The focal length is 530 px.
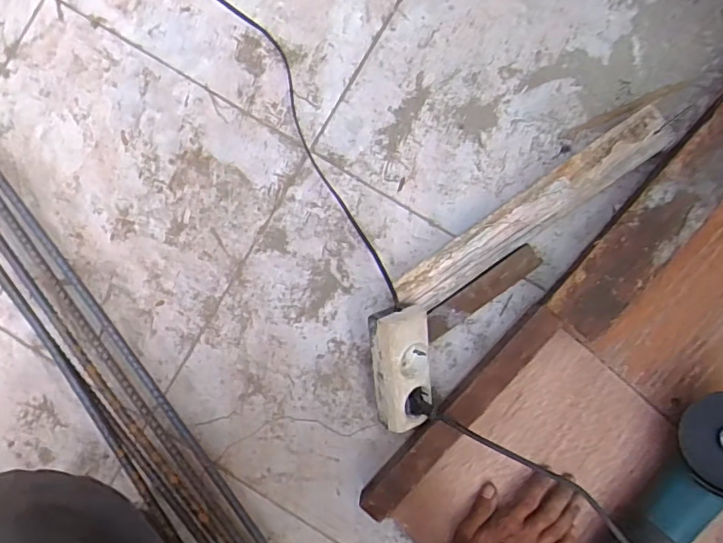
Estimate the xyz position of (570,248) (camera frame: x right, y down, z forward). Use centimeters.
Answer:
(25.8, -2.9, 65.5)

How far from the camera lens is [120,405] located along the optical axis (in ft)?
2.074

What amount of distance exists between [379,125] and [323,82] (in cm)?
9.0

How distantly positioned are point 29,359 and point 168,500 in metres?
0.261

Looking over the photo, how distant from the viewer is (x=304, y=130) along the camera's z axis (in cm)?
66.9

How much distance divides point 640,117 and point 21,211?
29.38 inches

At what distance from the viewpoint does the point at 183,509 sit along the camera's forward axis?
63.0 centimetres

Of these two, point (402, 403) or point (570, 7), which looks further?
point (570, 7)

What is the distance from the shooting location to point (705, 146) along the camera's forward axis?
1.908ft

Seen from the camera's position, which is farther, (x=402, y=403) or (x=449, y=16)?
(x=449, y=16)

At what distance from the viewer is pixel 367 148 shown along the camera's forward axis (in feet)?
2.187

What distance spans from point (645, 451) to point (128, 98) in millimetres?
756

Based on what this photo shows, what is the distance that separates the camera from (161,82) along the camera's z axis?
0.681 m

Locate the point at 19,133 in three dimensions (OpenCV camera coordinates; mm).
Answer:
(-441, -178, 687)

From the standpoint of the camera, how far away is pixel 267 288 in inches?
26.37

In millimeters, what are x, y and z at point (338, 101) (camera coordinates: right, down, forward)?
(-29, -214, 669)

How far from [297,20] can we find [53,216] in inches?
15.78

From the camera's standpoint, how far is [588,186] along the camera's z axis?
0.618 metres

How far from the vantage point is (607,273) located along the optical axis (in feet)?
1.936

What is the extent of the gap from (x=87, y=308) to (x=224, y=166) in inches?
9.45
